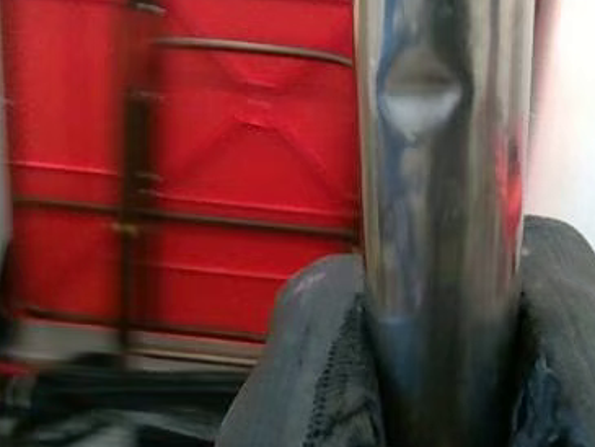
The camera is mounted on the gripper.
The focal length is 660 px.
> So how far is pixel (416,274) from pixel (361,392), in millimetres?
12 mm
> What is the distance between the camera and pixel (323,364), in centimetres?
It's 6.5 cm away.
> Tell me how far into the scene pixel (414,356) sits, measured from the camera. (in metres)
Pixel (414,356) sits about 0.067 m away.
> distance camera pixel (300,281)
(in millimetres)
Its depth is about 77 mm.
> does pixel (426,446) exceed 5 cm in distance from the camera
yes
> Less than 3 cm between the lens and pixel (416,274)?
no
